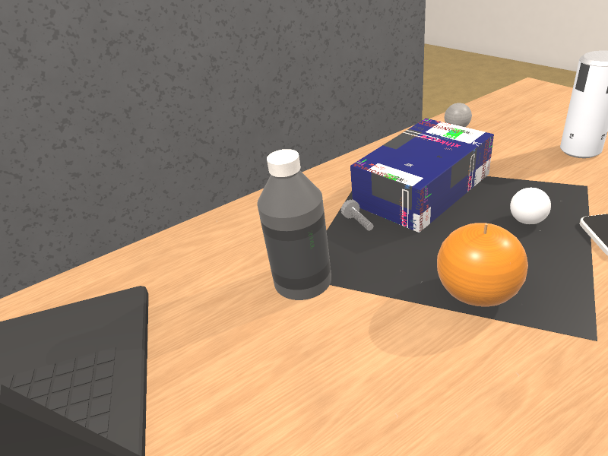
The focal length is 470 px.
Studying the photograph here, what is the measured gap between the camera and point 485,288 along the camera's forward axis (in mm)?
416

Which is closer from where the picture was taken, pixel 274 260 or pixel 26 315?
pixel 274 260

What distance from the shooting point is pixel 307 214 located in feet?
1.430

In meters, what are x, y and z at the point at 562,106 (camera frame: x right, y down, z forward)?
(0.441, -0.208, 0.798)

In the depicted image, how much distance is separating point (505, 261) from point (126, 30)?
0.689 metres

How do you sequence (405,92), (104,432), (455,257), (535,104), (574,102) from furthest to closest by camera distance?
1. (405,92)
2. (535,104)
3. (574,102)
4. (455,257)
5. (104,432)

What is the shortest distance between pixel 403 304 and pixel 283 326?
0.124 meters

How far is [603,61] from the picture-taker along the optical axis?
1.897ft

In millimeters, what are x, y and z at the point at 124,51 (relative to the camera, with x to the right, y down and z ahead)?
(-301, -296, 782)

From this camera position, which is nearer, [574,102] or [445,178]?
[445,178]

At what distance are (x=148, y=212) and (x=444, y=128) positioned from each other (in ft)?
1.948

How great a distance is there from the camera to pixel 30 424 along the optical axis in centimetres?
22.6

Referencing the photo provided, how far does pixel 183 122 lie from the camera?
35.12 inches

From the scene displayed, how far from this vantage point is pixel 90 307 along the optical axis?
50.7cm

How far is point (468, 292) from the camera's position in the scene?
42.5 centimetres

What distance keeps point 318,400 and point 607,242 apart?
353 mm

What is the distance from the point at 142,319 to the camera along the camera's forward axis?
48.3cm
